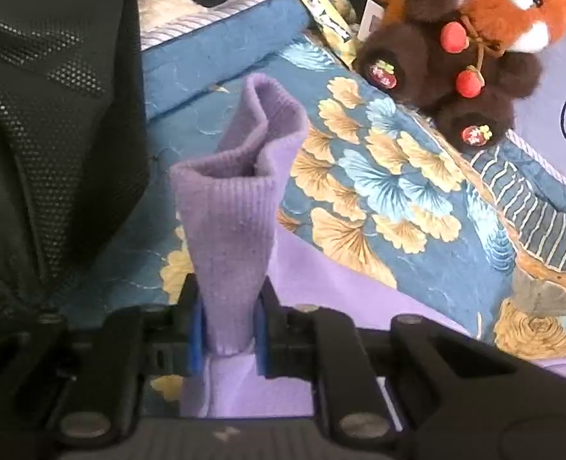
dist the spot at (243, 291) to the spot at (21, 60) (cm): 12.8
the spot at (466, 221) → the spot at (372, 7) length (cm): 28.3
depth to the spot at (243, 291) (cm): 11.9
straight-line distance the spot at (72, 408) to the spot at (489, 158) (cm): 48.5
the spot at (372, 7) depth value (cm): 50.4
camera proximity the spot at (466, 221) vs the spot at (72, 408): spot at (72, 408)
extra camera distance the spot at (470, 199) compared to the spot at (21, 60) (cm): 23.8
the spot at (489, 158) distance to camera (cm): 46.8
